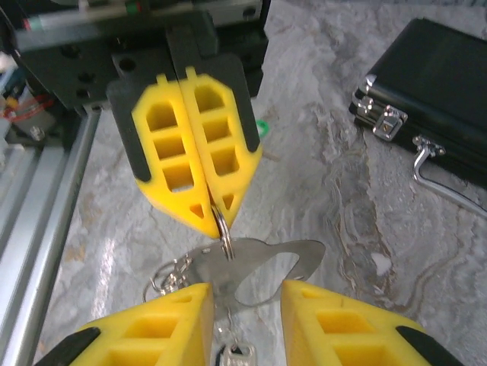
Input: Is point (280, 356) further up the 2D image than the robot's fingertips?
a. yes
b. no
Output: b
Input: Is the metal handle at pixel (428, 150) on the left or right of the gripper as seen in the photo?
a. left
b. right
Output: b
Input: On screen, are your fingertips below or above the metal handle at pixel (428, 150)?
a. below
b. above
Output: a
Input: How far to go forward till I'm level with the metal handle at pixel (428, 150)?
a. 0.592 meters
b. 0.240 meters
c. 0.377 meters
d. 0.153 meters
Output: b
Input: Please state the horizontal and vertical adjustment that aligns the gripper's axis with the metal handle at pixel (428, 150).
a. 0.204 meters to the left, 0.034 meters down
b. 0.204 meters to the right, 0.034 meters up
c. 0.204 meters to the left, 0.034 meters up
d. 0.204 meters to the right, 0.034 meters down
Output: d
